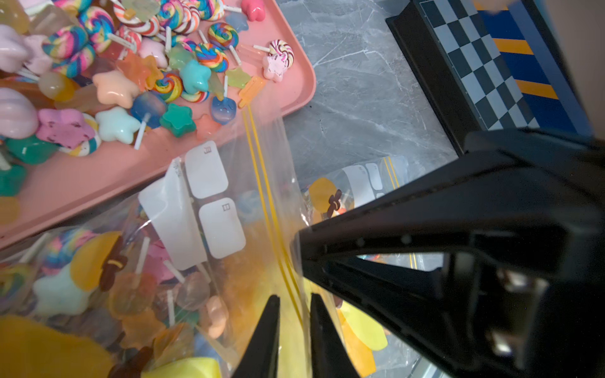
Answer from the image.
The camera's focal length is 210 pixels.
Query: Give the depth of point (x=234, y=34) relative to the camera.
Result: About 19.2 cm
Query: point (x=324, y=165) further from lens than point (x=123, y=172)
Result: Yes
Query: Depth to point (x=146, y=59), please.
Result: About 14.7 cm
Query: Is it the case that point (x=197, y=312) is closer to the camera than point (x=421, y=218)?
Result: No
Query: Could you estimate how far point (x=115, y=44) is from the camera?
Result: About 14.1 cm
